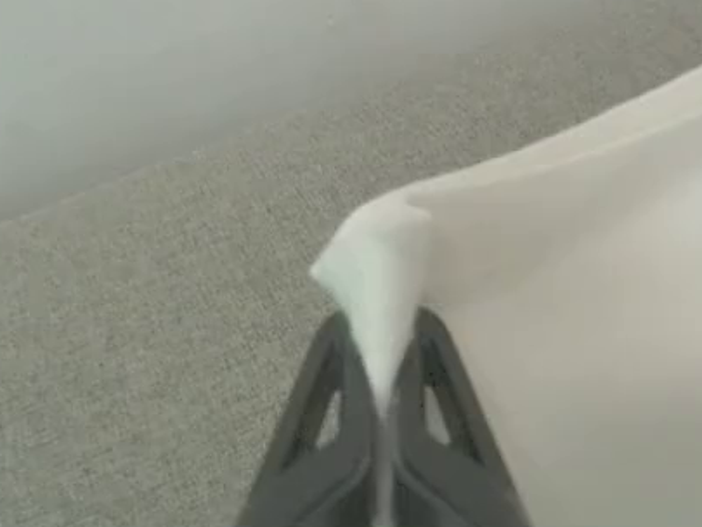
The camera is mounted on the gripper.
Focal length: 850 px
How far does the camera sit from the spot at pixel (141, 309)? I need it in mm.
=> Close to 244 millimeters.
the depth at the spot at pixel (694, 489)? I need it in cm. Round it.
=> Roughly 18 centimeters.
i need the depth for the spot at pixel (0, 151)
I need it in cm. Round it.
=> About 38 centimeters from the camera.
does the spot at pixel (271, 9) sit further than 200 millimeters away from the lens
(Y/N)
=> Y
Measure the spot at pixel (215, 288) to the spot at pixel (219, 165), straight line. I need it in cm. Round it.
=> That's roughly 5 centimeters.
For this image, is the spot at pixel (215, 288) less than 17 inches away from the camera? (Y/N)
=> Y
